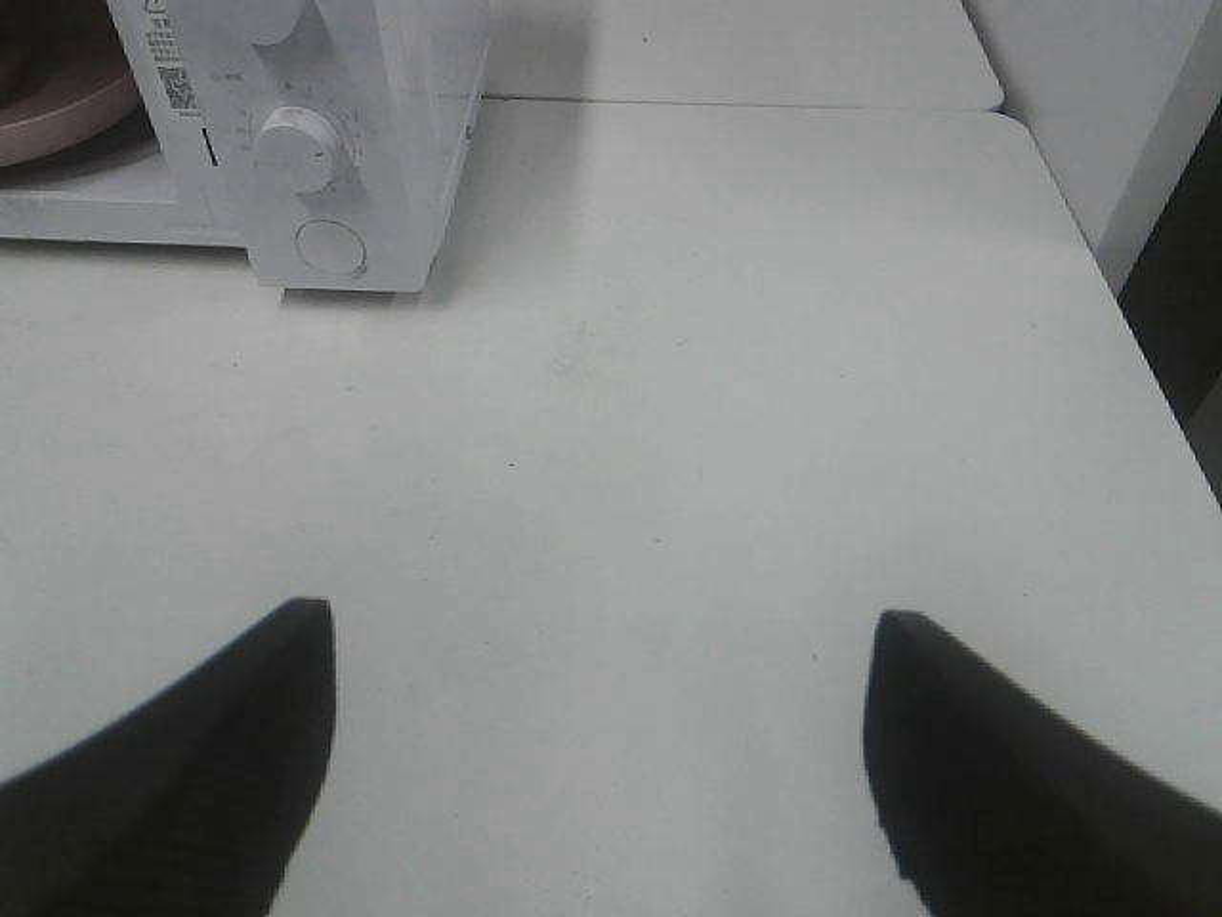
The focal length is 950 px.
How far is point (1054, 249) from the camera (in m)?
0.58
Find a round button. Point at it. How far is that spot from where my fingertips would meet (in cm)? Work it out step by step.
Where the fingertips would meet: pixel (612, 671), depth ≈ 12.0 cm
Round button: pixel (298, 148), depth ≈ 44.7 cm
Ahead = object depth - fingertip depth = 44.7 - 12.0 = 32.7 cm
Right of the fingertips ≈ -14.5 cm
Down from the fingertips ≈ -15.9 cm
Straight-line distance = √(ahead² + right² + down²) = √(32.7² + (-14.5)² + (-15.9)²) = 39.1 cm
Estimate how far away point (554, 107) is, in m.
0.69
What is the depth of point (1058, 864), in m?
0.08
